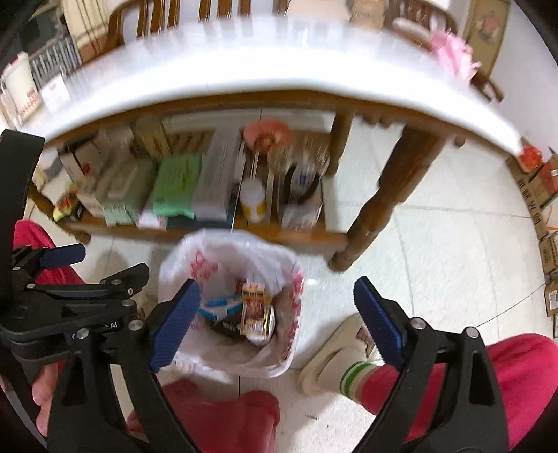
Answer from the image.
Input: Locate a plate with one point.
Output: I can't tell, because I don't see any plate.
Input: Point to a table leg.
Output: x=391, y=195
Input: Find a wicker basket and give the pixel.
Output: I don't see any wicker basket in this image.
